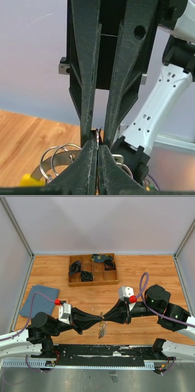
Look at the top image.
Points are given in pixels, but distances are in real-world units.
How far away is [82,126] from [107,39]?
7.2 cm

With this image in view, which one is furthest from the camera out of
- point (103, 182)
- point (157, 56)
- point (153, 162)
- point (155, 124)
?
point (157, 56)

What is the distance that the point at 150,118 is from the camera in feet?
1.653

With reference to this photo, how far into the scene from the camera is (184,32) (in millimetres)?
412

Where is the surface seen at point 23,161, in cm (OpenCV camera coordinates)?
(-19.4, 16.8, 62.2)

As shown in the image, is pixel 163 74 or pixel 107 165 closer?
pixel 107 165

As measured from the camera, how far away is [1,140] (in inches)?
26.84

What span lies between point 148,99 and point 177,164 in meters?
0.303

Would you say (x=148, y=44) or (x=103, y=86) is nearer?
(x=148, y=44)

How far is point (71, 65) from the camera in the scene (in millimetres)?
209

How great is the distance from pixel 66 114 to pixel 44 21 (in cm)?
31.9

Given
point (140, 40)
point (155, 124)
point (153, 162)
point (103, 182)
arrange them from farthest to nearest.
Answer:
point (153, 162)
point (155, 124)
point (140, 40)
point (103, 182)

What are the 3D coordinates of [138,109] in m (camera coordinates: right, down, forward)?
(0.140, 0.040, 0.823)

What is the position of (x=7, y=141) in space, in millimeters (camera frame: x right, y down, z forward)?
(-259, 127, 683)

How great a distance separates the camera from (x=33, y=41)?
0.777 metres

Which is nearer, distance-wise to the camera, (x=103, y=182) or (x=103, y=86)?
(x=103, y=182)

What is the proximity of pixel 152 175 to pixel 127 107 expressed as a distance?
512 mm

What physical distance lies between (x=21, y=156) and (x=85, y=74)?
54.5 cm

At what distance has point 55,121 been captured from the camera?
81.2 centimetres

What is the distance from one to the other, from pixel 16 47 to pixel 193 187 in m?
0.680

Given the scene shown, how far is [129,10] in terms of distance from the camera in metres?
0.162

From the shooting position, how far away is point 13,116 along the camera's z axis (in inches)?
31.53

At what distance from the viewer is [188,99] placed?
769 millimetres
